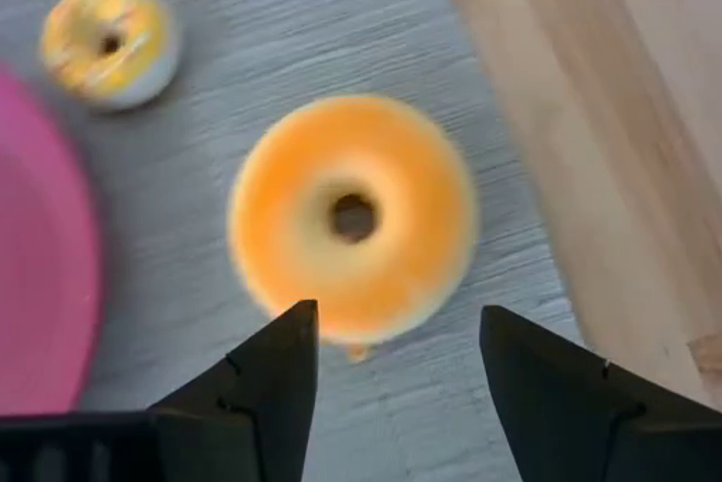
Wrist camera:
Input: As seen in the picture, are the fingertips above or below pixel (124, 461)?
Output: above
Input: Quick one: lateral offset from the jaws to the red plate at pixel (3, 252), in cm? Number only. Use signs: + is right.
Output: -15.2
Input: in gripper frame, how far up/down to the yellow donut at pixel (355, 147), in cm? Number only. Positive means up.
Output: 3.4
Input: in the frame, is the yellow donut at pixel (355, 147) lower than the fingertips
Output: no
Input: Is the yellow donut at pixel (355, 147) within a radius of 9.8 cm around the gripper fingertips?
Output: yes
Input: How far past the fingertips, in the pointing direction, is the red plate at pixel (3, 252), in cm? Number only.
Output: 7.0
